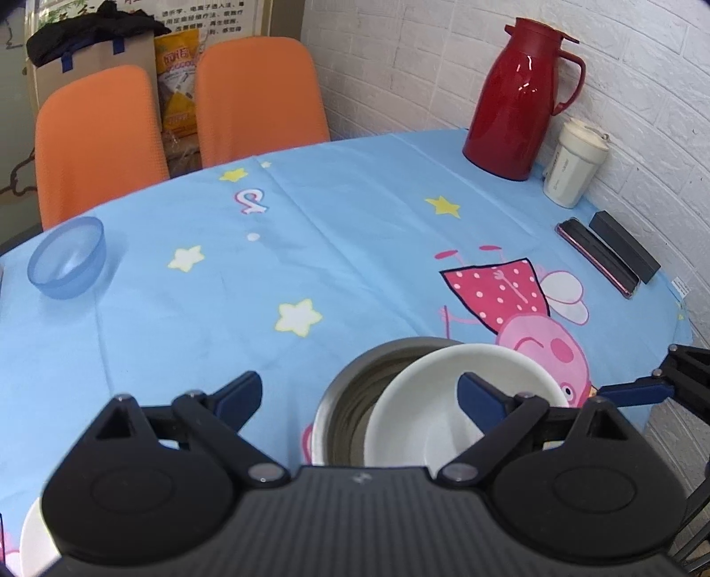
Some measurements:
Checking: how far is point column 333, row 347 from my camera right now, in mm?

253mm

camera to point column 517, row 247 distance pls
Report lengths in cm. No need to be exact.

38cm

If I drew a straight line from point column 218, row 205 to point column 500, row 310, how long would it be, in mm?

333mm

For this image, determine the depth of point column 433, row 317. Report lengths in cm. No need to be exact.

29cm

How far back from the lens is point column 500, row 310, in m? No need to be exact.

0.30m

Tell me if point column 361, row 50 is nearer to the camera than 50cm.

No

